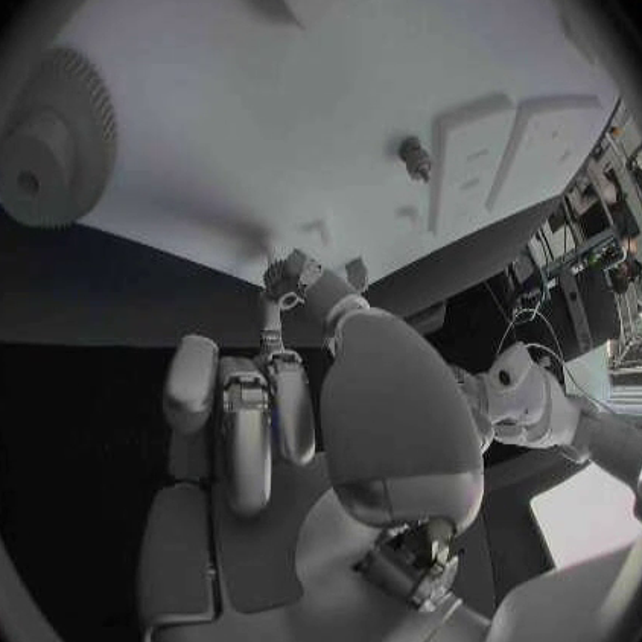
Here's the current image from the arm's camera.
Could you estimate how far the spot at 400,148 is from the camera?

0.094 meters

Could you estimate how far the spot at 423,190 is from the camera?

0.128 meters

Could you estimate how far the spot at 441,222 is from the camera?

0.163 meters

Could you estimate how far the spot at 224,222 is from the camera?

0.106 meters

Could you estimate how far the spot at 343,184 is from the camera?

0.110 meters

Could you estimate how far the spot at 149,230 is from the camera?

0.085 meters

